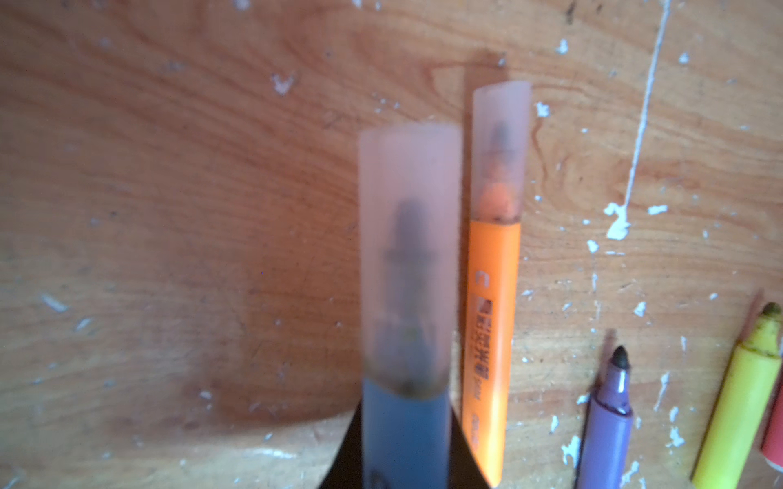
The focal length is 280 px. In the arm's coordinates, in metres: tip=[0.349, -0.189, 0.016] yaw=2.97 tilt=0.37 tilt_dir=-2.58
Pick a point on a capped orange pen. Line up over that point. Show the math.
Capped orange pen: pixel (492, 338)
Where the gripper would land: (392, 384)
Gap right in the picture ≈ 0.030 m
Gap up in the picture ≈ 0.019 m
Picture right, in the arm's axes = (cos(yaw), sin(yaw)) = (cos(2.97), sin(2.97)) = (-0.985, 0.171)
Picture up, in the arm's axes = (-sin(yaw), cos(yaw)) = (-0.171, -0.985)
Move = gap right * picture right + gap up * picture up = 0.030 * (-0.985, 0.171) + 0.019 * (-0.171, -0.985) = (-0.033, -0.014) m
New position = tip + move = (0.349, -0.189) + (-0.033, -0.014) = (0.316, -0.203) m
Distance to move = sqrt((-0.033)^2 + (-0.014)^2) = 0.036 m
Lined up before the move (within 0.02 m)? 0.036 >= 0.02, so no
